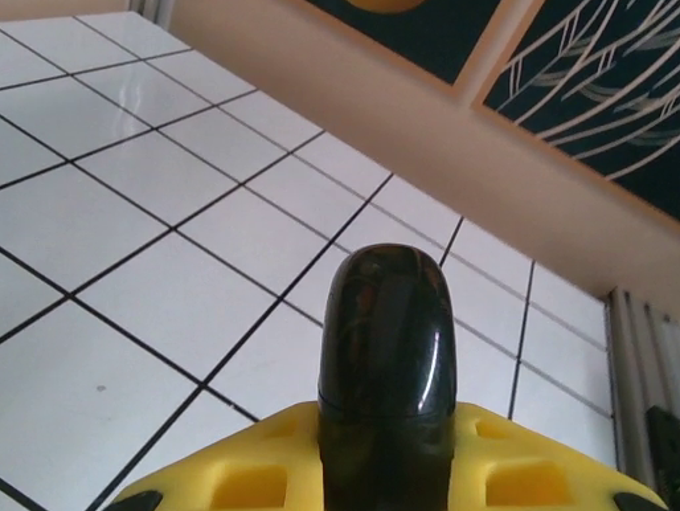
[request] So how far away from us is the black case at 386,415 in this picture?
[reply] I'd estimate 2.7 inches.
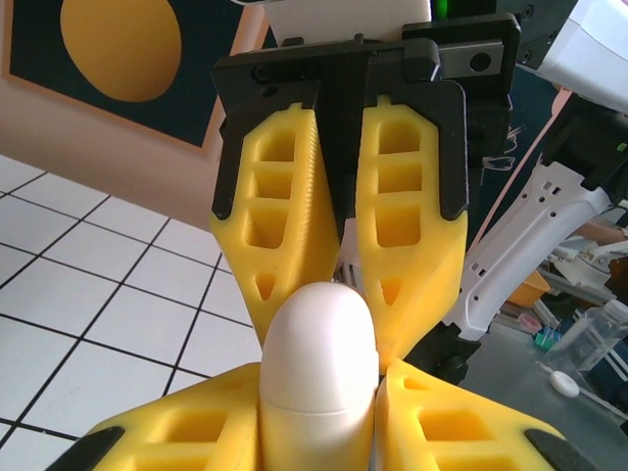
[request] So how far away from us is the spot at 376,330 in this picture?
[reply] I'd estimate 3.4 inches.
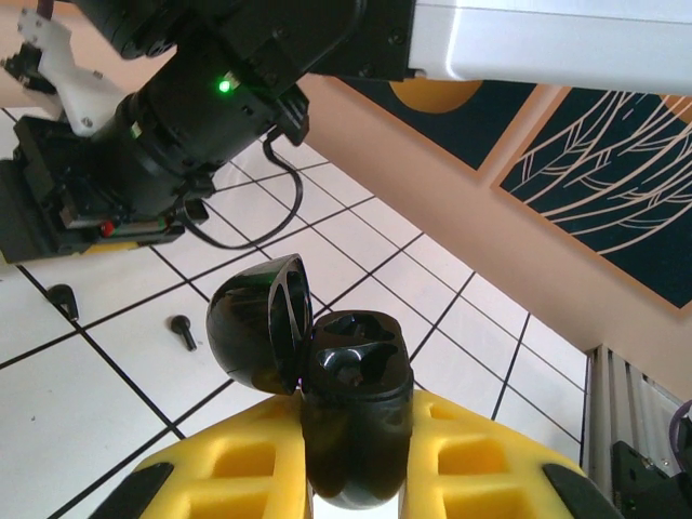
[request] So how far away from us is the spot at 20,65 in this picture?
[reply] I'd estimate 9.8 inches.
